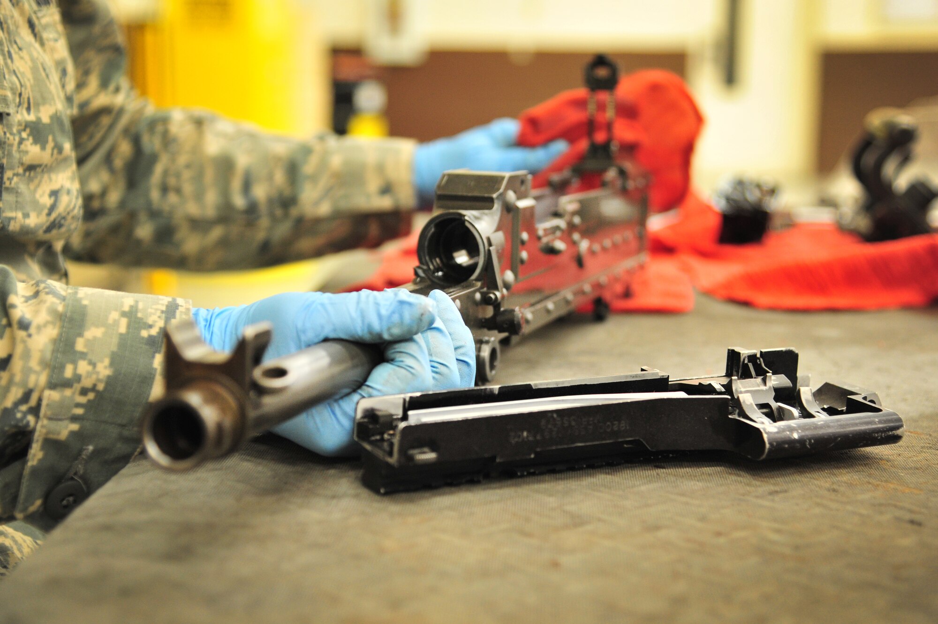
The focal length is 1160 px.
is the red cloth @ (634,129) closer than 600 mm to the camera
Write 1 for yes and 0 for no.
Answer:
0
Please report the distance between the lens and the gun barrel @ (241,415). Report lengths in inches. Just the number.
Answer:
17.6
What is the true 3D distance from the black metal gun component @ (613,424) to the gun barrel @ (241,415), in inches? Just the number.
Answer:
7.2
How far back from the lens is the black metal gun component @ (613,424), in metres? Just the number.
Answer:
0.541
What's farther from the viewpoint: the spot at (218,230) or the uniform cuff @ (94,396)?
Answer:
spot at (218,230)
